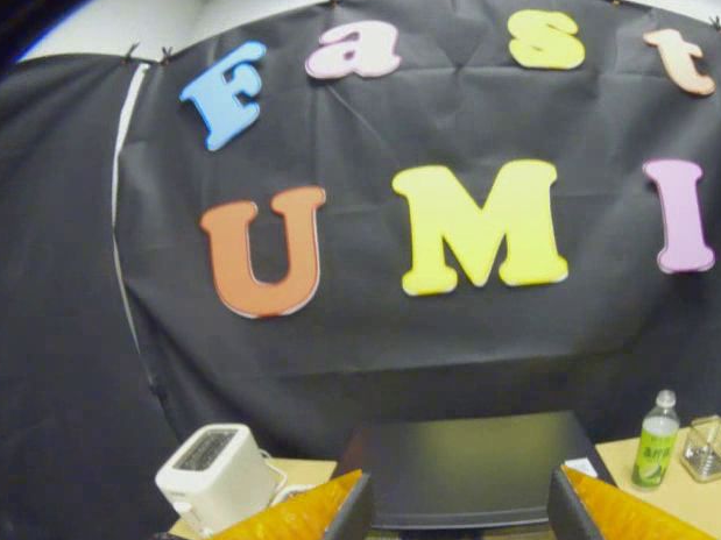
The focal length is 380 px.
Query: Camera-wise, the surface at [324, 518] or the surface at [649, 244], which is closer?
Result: surface at [324, 518]
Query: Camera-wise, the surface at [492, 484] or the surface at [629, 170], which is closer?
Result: surface at [492, 484]
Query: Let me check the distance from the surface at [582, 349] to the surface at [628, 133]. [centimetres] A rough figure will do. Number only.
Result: 61
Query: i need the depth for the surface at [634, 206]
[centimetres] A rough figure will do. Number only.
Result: 67
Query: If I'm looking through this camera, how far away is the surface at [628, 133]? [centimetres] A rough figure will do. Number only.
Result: 70
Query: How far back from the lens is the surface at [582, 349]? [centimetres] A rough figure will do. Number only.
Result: 67
